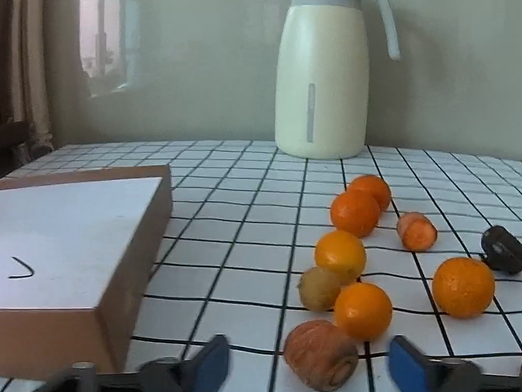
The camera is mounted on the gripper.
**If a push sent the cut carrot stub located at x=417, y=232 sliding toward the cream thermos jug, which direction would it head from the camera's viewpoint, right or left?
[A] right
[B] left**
[B] left

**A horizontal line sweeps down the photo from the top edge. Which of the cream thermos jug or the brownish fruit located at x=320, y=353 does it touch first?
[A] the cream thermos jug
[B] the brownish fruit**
[A] the cream thermos jug

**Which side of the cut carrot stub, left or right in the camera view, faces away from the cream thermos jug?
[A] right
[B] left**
[A] right

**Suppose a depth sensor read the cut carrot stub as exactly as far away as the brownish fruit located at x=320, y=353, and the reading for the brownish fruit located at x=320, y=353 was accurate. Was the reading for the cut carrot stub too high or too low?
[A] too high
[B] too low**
[B] too low

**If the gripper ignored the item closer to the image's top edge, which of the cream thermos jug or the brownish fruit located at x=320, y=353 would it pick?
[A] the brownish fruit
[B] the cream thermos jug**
[A] the brownish fruit

